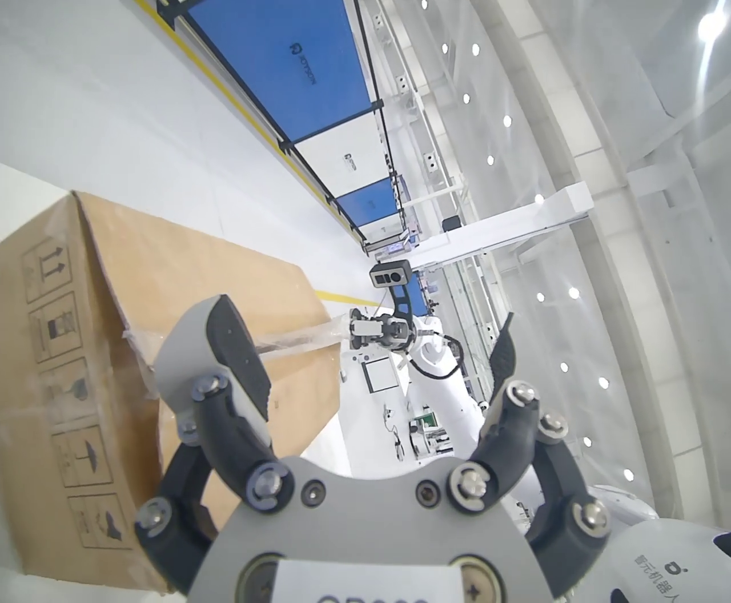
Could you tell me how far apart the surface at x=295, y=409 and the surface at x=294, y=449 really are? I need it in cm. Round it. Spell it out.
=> four centimetres
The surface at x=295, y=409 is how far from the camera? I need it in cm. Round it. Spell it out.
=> thirty centimetres
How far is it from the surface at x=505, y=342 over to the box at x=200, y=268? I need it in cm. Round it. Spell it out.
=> twenty-three centimetres
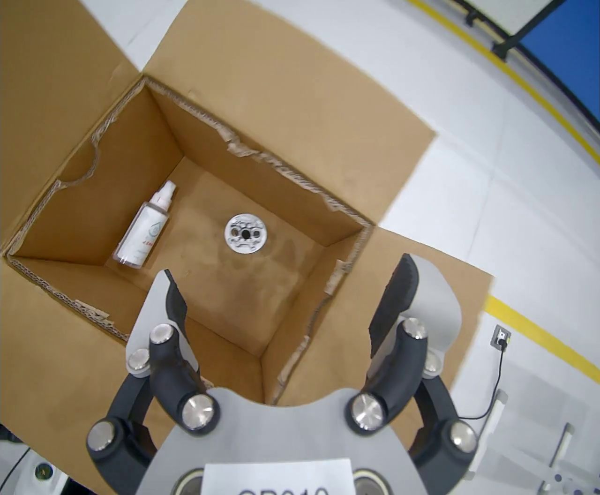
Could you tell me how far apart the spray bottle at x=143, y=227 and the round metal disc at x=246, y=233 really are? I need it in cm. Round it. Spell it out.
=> fifteen centimetres
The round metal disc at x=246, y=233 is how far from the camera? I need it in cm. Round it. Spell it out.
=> thirty-three centimetres
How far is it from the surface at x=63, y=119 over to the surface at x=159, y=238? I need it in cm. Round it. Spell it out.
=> nineteen centimetres
